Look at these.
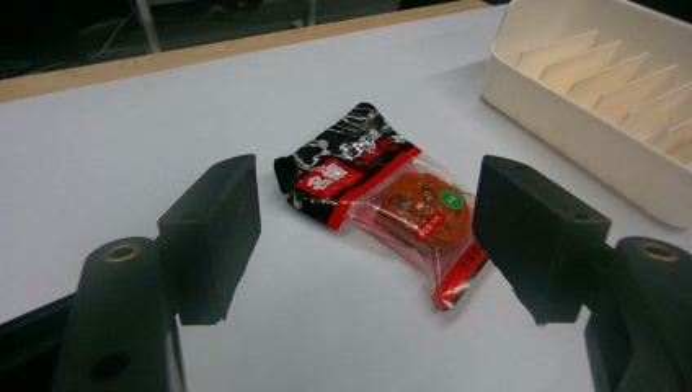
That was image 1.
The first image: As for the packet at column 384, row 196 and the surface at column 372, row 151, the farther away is the surface at column 372, row 151.
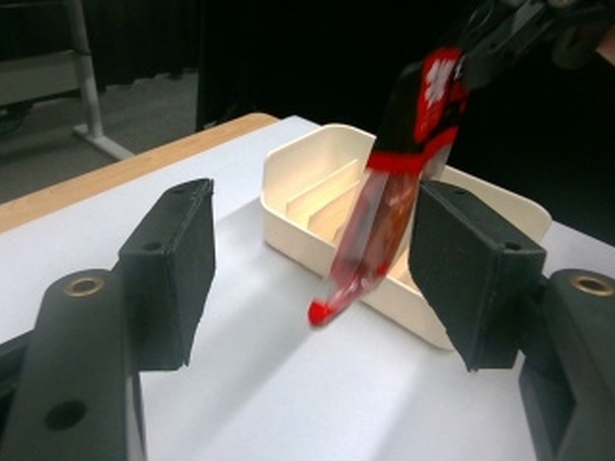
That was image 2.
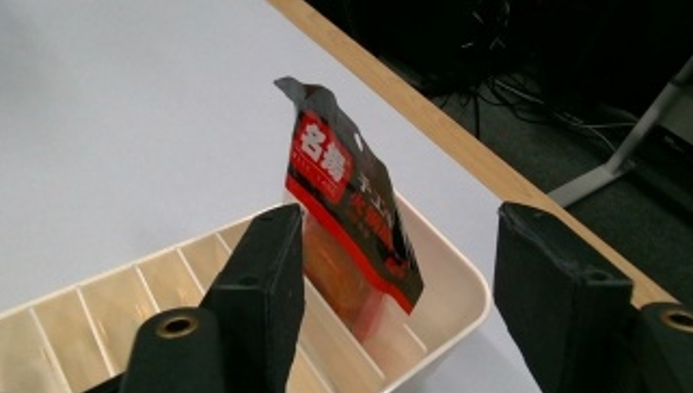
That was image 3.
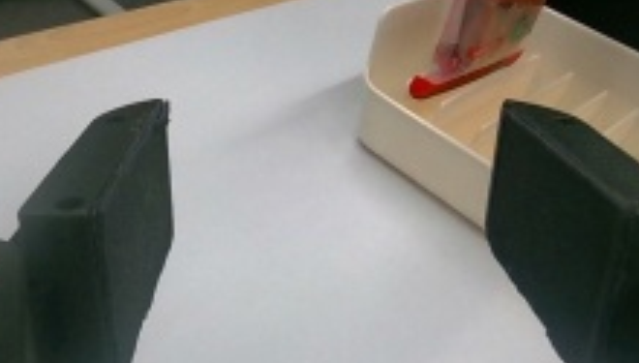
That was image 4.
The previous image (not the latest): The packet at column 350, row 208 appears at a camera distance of 218 mm.
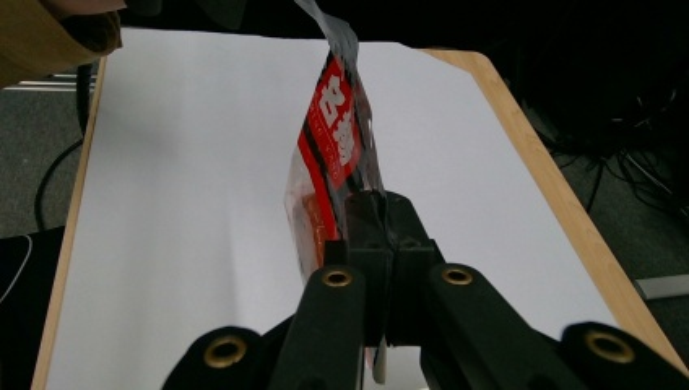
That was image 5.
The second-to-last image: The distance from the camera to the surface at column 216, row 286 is 318 mm.
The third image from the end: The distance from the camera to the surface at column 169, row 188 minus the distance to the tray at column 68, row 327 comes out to 118 mm.
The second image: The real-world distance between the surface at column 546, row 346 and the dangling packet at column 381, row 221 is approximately 108 mm.
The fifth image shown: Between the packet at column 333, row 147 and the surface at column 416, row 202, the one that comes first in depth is the packet at column 333, row 147.
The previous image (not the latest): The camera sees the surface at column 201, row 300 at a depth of 309 mm.
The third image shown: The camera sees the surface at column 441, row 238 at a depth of 259 mm.
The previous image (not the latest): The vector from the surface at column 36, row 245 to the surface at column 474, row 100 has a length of 376 mm.
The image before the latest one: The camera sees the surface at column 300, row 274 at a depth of 336 mm.
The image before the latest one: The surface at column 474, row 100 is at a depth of 419 mm.
